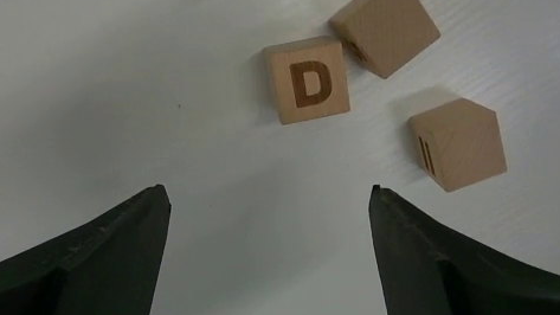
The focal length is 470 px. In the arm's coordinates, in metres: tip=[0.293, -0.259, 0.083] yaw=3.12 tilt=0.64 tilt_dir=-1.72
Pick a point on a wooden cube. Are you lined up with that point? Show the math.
Wooden cube: pixel (308, 68)
Where the gripper would land if lowered vertically: (257, 141)
Offset right in the picture ≈ 0.020 m
Offset up in the picture ≈ 0.036 m
Picture right, in the arm's axes = (cos(yaw), sin(yaw)) = (cos(3.12), sin(3.12)) = (-1.000, 0.022)
Picture up, in the arm's axes = (-sin(yaw), cos(yaw)) = (-0.022, -1.000)
Move = offset right × picture right + offset up × picture up = 0.020 × (-1.000, 0.022) + 0.036 × (-0.022, -1.000) = (-0.021, -0.036) m
Goal = tip + move = (0.293, -0.259) + (-0.021, -0.036) = (0.272, -0.295) m
Length of the move = √((-0.021)² + (-0.036)²) = 0.042 m
Lined up (within 0.02 m)? 0.042 ≥ 0.02, so no
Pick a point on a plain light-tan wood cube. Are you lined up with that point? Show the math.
Plain light-tan wood cube: pixel (457, 135)
Where the gripper would land if lowered vertically: (257, 141)
Offset right in the picture ≈ 0.086 m
Offset up in the picture ≈ 0.007 m
Picture right, in the arm's axes = (cos(yaw), sin(yaw)) = (cos(3.12), sin(3.12)) = (-1.000, 0.022)
Picture up, in the arm's axes = (-sin(yaw), cos(yaw)) = (-0.022, -1.000)
Move = offset right × picture right + offset up × picture up = 0.086 × (-1.000, 0.022) + 0.007 × (-0.022, -1.000) = (-0.086, -0.005) m
Goal = tip + move = (0.293, -0.259) + (-0.086, -0.005) = (0.207, -0.264) m
Length of the move = √((-0.086)² + (-0.005)²) = 0.086 m
Lined up (within 0.02 m)? 0.086 ≥ 0.02, so no
